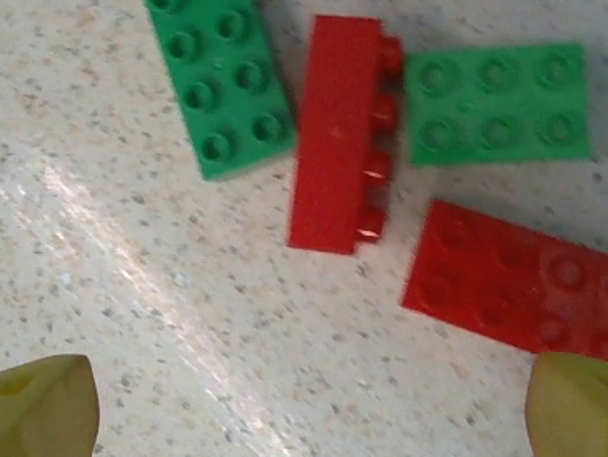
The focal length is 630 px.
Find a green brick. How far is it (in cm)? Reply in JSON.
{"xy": [210, 31], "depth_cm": 18.9}
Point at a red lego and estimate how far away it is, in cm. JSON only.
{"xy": [533, 291], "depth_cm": 16.8}
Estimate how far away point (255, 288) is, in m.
0.202
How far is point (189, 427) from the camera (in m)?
0.204
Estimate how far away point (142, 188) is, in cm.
21.1
